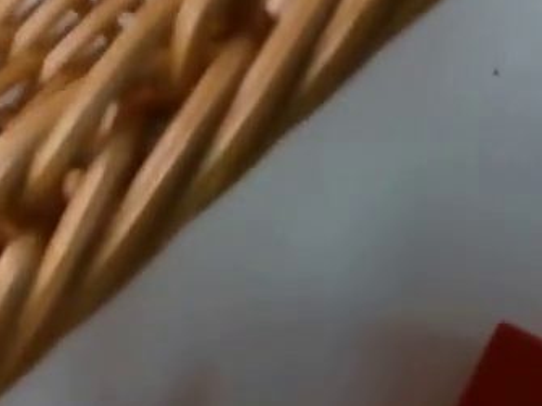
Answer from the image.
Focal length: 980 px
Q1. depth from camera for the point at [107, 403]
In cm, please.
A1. 20.6 cm

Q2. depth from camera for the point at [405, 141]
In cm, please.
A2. 20.6 cm

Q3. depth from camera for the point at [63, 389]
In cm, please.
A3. 20.9 cm

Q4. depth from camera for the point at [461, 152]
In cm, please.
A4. 20.3 cm

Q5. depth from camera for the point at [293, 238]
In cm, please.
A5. 20.6 cm

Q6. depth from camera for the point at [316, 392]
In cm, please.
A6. 19.8 cm

